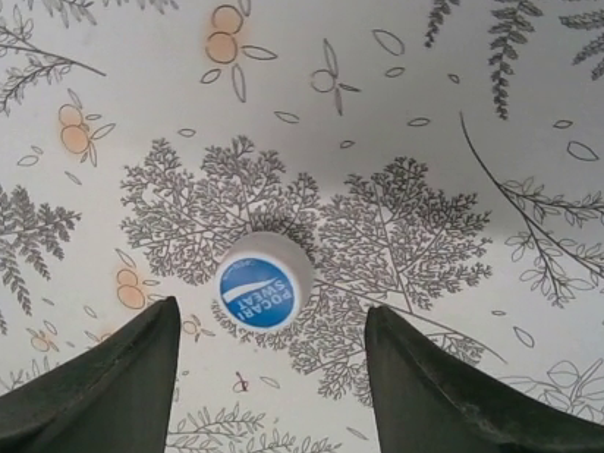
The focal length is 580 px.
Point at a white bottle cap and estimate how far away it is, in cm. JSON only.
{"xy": [264, 273], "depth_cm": 17.7}
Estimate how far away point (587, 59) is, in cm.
14.5
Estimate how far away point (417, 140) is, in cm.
16.4
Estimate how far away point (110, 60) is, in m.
0.18
